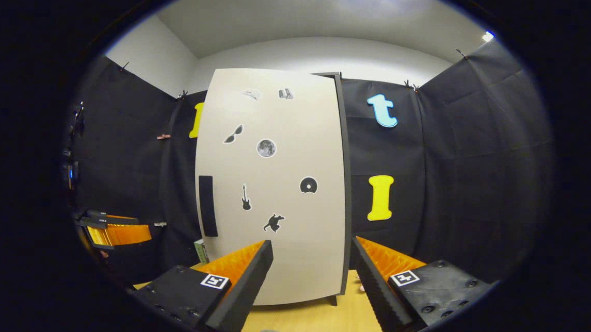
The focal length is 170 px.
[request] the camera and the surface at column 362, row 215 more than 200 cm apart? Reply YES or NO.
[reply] NO.
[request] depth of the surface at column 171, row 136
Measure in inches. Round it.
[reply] 41 in.
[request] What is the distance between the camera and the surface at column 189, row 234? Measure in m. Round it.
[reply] 0.95 m.
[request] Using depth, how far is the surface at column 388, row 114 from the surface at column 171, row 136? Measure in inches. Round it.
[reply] 65 in.
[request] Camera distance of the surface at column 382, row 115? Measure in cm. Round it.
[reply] 94 cm.
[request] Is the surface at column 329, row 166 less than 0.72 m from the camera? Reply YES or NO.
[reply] YES.
